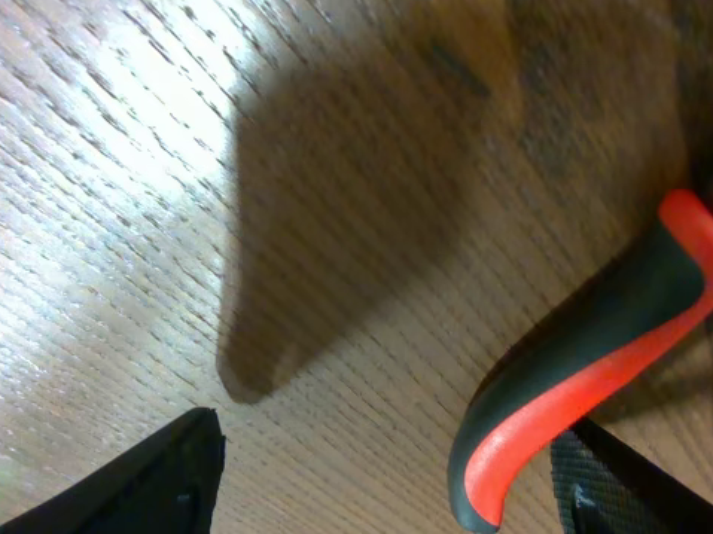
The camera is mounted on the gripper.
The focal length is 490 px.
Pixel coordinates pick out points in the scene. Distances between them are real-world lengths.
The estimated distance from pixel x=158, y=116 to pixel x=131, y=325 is 4.3 centimeters.
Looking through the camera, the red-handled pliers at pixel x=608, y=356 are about 6.9 centimeters away.
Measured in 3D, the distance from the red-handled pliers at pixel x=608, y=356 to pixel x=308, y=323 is 4.9 centimeters.
